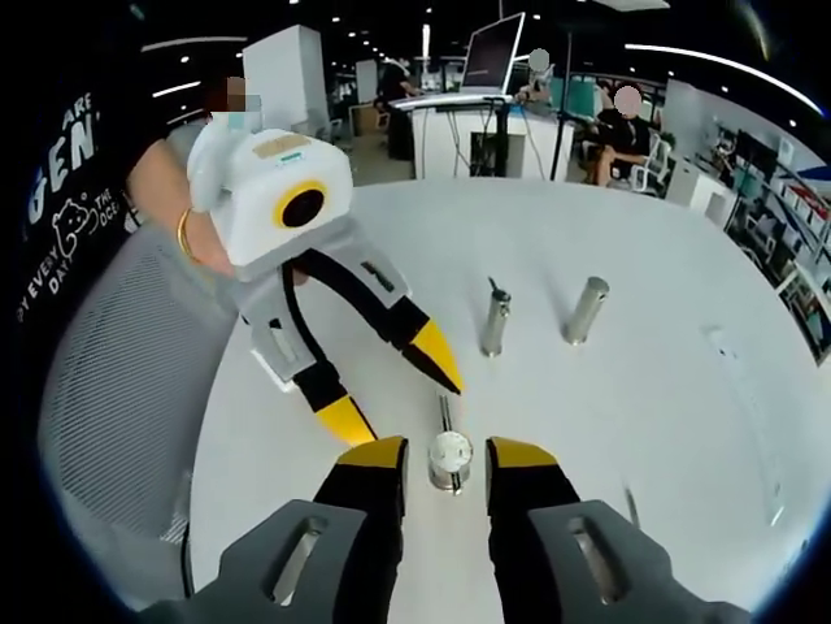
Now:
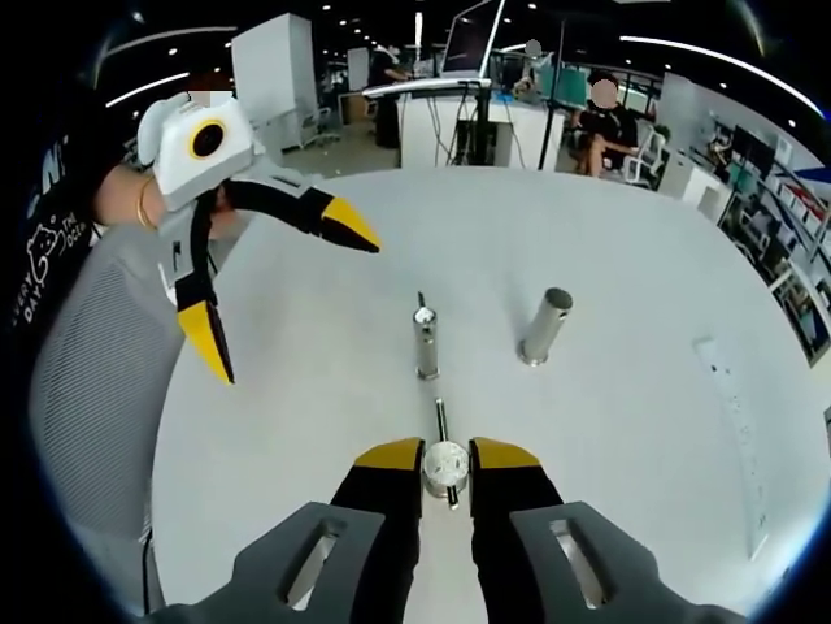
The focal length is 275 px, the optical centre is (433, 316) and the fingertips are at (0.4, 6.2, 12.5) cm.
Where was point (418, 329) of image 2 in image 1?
[494, 305]
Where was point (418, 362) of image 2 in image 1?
[484, 339]
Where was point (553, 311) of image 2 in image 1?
[594, 294]
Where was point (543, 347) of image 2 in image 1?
[583, 328]
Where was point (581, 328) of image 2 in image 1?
[609, 317]
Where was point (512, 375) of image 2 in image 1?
[558, 352]
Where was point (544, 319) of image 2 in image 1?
[585, 303]
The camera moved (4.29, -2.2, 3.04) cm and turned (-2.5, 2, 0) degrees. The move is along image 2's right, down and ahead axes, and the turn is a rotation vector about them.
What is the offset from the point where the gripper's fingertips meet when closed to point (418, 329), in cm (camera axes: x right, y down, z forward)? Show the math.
In image 1: (494, 305)
Lens distortion: small
Without the rotation = (494, 305) rotated by (2.5, -2, 0) degrees = (484, 293)
Shift in x = 484 - 418 = 66 px
Pixels from centre = 484 - 433 = 51 px
Depth = (focal length * move right - pixels from centre * move ahead) / shift = (275 * 4.29 - 51 * 3.04) / 66 = (1179.75 - 155.04) / 66 = 1024.71 / 66 = 15.5 cm
Right of the camera = (x - centre x) * depth / focal length = (418 - 433) * 15.5 / 275 = -0.8 cm
Down from the camera = (y - centre y) * depth / focal length = (329 - 316) * 15.5 / 275 = 0.7 cm
Offset = (right, down, depth) - fingertips = (-0.8, 0.7, 15.5) - (0.4, 6.2, 12.5) = (-1.2, -5.5, 3.0) cm
Is that point where the fingertips would close? no
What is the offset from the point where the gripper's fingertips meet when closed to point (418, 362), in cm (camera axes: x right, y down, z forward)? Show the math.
In image 1: (484, 339)
Lens distortion: small
Without the rotation = (484, 339) rotated by (2.5, -2, 0) degrees = (474, 327)
Shift in x = 474 - 418 = 56 px
Pixels from centre = 474 - 433 = 41 px
Depth = (focal length * move right - pixels from centre * move ahead) / shift = (275 * 4.29 - 41 * 3.04) / 56 = (1179.75 - 124.64) / 56 = 1055.11 / 56 = 18.8 cm
Right of the camera = (x - centre x) * depth / focal length = (418 - 433) * 18.8 / 275 = -1.0 cm
Down from the camera = (y - centre y) * depth / focal length = (362 - 316) * 18.8 / 275 = 3.1 cm
Offset = (right, down, depth) - fingertips = (-1.0, 3.1, 18.8) - (0.4, 6.2, 12.5) = (-1.4, -3.1, 6.3) cm
Is that point where the fingertips would close? no
